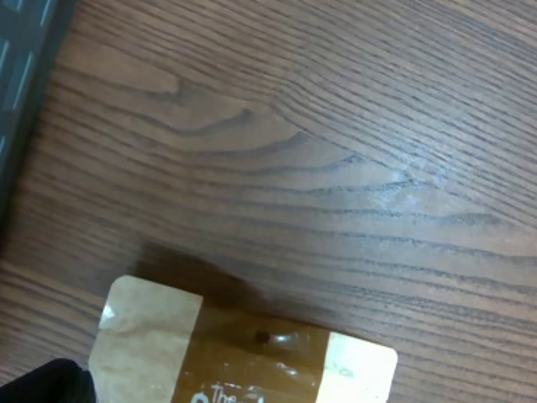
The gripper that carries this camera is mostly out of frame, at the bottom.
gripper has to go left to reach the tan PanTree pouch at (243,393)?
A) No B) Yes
B)
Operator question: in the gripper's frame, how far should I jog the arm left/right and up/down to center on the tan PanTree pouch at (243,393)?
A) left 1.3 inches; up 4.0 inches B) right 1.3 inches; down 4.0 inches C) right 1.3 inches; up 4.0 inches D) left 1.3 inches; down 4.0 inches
D)
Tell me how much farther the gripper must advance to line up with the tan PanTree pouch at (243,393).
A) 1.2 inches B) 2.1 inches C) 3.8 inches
C)
